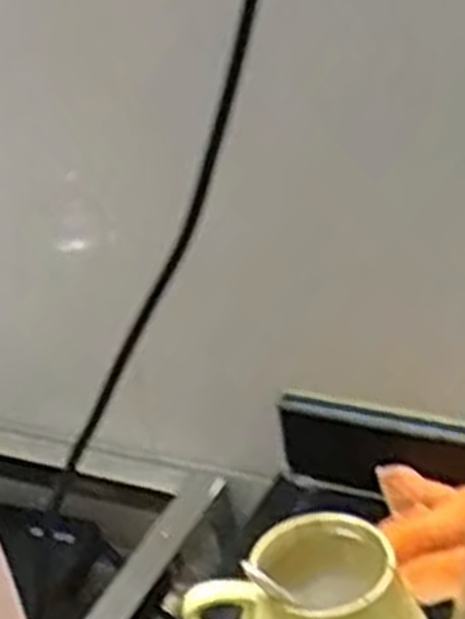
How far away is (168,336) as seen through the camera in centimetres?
77.2

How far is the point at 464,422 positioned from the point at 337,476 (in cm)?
10.0

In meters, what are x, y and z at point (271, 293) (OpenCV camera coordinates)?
(0.026, -0.010, 0.717)

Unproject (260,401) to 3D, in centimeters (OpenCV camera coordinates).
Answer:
(1.9, 6.1, 72.8)

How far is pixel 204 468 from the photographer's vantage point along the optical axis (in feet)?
2.513

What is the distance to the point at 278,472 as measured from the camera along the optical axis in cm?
72.2

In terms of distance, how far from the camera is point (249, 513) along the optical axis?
0.754 meters

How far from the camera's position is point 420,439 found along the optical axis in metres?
0.656

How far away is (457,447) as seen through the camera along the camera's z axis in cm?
64.3

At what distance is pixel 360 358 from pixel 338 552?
0.158 meters

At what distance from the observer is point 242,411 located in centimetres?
73.4

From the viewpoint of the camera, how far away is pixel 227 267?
0.738 m

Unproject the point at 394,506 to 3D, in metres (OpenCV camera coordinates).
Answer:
(0.100, 0.122, 0.664)

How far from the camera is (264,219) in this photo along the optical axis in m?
0.721

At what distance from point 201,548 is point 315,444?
0.141m
